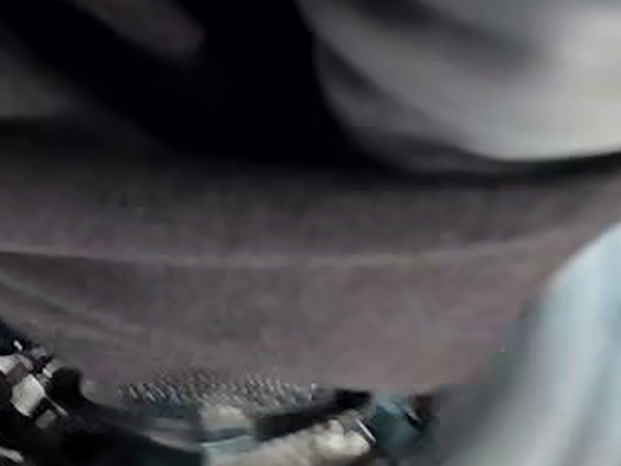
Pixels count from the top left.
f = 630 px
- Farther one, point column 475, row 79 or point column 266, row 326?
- point column 266, row 326
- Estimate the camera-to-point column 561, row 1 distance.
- It's 0.056 m away.
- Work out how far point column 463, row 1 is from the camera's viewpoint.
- It's roughly 0.060 m from the lens.
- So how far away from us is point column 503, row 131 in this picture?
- Somewhere near 0.067 m.
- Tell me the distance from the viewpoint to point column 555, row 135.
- The depth is 0.068 m.
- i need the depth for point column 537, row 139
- About 0.068 m.
